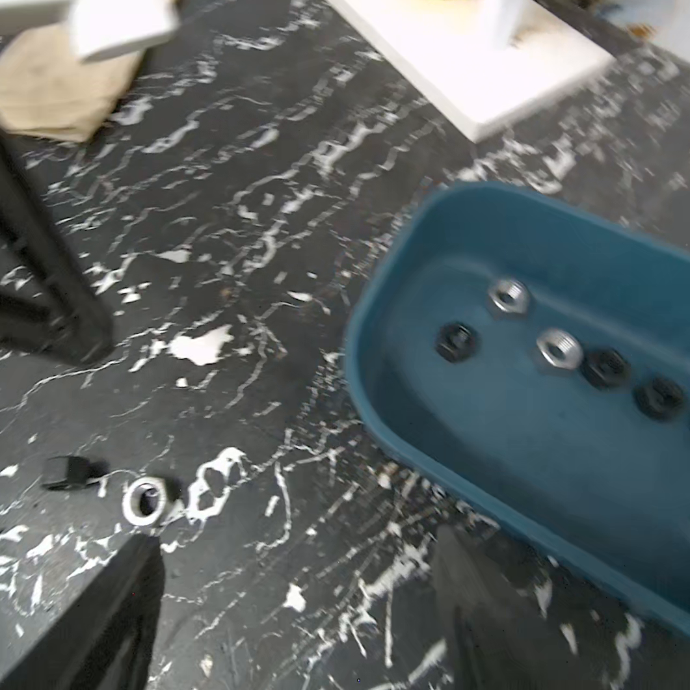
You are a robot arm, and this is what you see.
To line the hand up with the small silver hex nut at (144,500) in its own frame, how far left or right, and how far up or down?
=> Left by 9.0 centimetres; down by 11.6 centimetres.
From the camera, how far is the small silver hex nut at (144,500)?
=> About 24.9 centimetres.
